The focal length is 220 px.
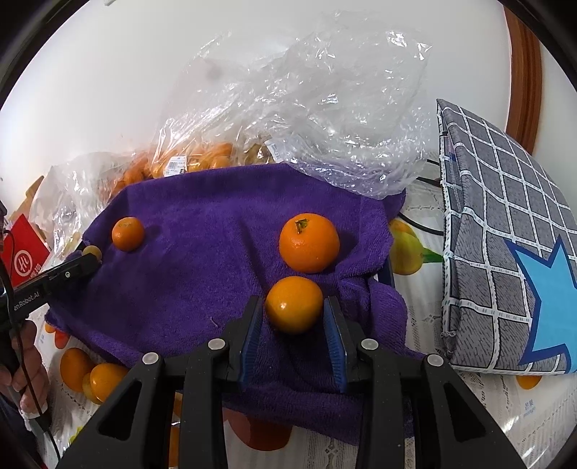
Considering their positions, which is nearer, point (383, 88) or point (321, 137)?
point (383, 88)

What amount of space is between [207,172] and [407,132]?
8.60 inches

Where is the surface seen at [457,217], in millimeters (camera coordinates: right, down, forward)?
(139, -24, 149)

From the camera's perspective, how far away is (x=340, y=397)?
2.98 inches

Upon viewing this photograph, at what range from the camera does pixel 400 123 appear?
171 mm

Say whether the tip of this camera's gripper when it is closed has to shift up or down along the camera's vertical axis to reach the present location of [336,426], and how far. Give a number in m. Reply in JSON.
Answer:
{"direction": "down", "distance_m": 0.040}

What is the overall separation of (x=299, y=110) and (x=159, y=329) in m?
0.264

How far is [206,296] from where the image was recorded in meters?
0.156

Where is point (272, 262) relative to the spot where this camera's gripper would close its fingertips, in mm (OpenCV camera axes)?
(-17, -24, 41)

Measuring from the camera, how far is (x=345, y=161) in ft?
0.640

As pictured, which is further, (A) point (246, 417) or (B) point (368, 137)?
(B) point (368, 137)

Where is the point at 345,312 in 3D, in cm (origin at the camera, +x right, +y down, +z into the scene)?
(3.2, 4.1, 13.0)

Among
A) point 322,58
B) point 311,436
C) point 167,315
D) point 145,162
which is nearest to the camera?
point 311,436

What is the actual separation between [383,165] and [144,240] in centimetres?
26.1

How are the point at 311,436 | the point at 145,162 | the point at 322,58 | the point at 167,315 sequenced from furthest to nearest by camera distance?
the point at 145,162
the point at 322,58
the point at 167,315
the point at 311,436

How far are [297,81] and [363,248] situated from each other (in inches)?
8.48

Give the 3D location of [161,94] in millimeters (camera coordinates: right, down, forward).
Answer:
(-262, -301, 306)

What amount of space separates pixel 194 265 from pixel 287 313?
108 mm

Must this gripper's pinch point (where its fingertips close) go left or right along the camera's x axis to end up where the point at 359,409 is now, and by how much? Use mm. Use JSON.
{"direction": "right", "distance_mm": 26}

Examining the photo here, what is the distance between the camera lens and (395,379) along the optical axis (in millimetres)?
56

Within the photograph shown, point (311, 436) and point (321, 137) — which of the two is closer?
point (311, 436)

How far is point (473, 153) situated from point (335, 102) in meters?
0.163

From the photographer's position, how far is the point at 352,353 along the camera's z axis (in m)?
0.072

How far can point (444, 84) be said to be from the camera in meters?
0.245

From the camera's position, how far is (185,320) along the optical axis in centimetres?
14.2

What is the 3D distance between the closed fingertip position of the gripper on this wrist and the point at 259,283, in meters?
0.039

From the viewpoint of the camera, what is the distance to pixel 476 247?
135 mm
